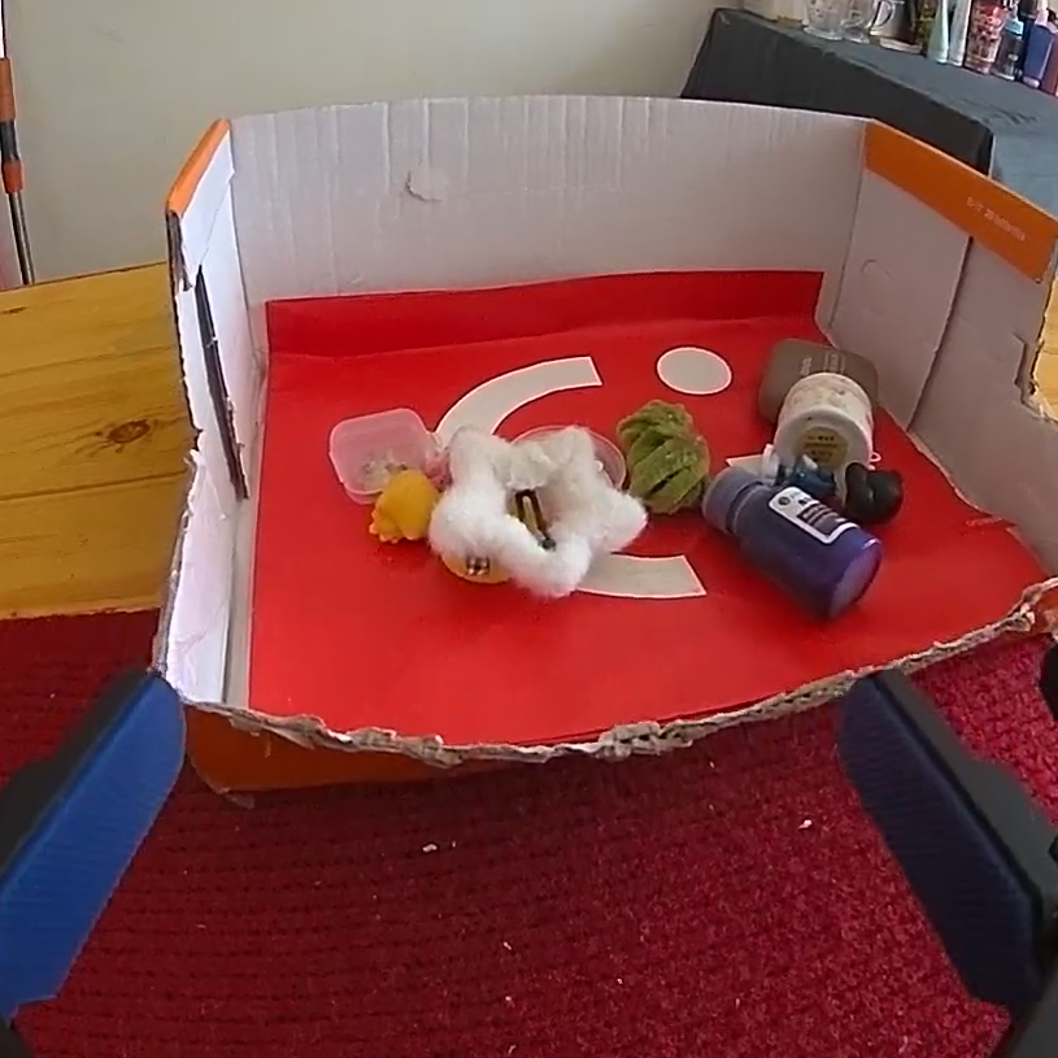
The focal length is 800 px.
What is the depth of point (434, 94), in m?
1.205
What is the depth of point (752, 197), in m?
0.332
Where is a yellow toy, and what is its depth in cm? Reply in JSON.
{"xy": [404, 512], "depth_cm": 24.3}
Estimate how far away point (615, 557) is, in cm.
24.9
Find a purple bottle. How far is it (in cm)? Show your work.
Location: (801, 541)
Edge pixels: (764, 572), (814, 498)
Size in pixels = sqrt((814 - 764)**2 + (572 - 498)**2) = 89 px
True size ~ 2.7 cm
Distance from the camera = focal length * true size / size in pixels = 800 * 2.7 / 89 = 24.3 cm
